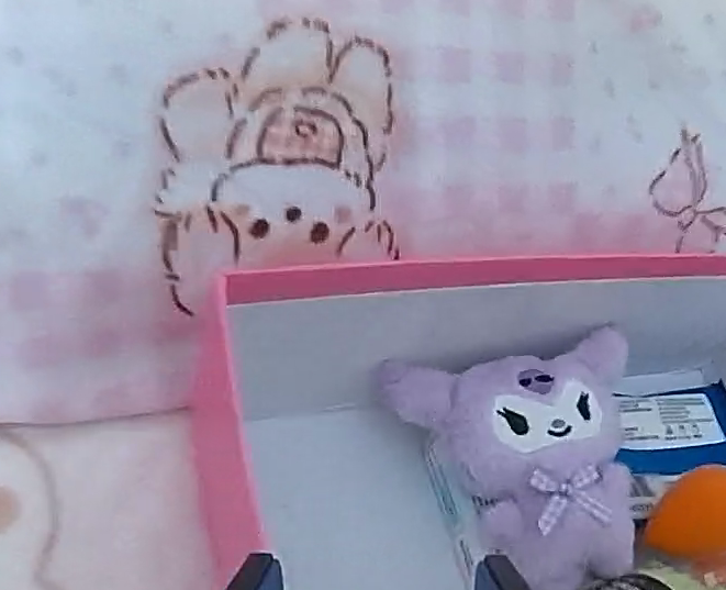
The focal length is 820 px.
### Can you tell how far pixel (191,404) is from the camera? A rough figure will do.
Pixel (191,404) is at a depth of 34 centimeters.

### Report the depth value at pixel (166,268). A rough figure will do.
From the lens, pixel (166,268) is about 30 centimeters away.

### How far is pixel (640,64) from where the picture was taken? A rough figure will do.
From the viewpoint of this photo, pixel (640,64) is 36 centimeters away.

